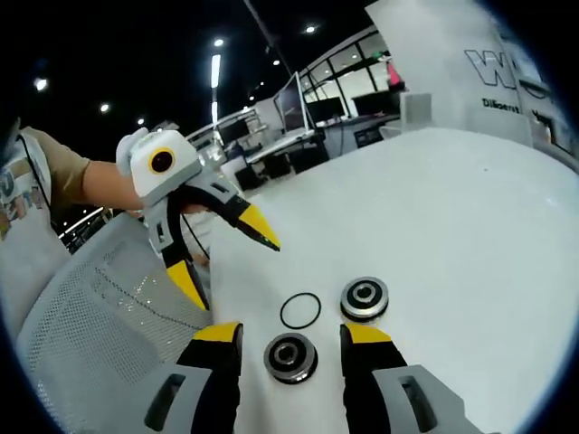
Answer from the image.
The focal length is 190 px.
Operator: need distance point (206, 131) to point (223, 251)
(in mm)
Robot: 4574
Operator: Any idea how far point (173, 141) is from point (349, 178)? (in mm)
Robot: 379
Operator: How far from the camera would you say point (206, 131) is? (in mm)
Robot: 3777
